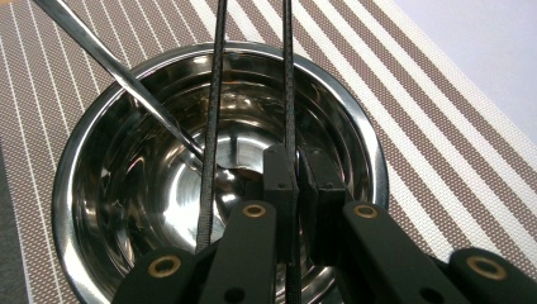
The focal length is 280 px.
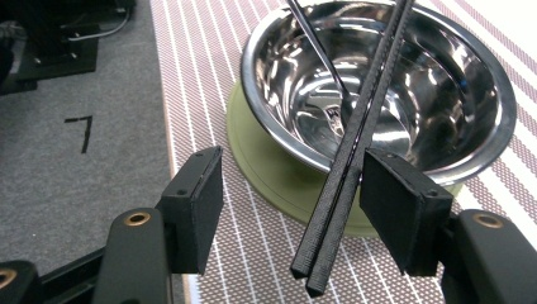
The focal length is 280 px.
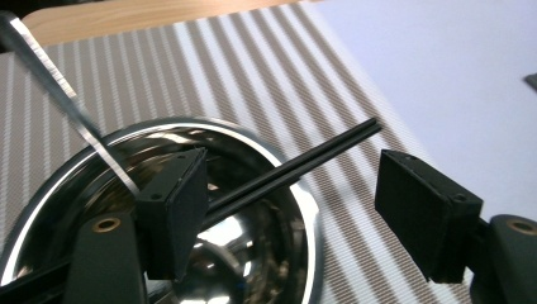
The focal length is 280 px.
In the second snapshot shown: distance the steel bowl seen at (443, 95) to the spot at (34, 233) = 105.5 cm
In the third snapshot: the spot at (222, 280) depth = 14.9 cm
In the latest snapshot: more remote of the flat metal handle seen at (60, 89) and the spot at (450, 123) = The spot at (450, 123)
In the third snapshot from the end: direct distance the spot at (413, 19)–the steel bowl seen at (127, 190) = 24.2 cm
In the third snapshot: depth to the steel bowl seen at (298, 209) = 13.3 cm
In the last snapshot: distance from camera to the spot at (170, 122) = 15.3 cm
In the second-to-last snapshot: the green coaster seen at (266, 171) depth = 16.2 cm
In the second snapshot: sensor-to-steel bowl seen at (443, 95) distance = 16.5 cm
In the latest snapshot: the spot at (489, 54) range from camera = 27.8 cm
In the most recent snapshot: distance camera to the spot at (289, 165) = 14.0 cm
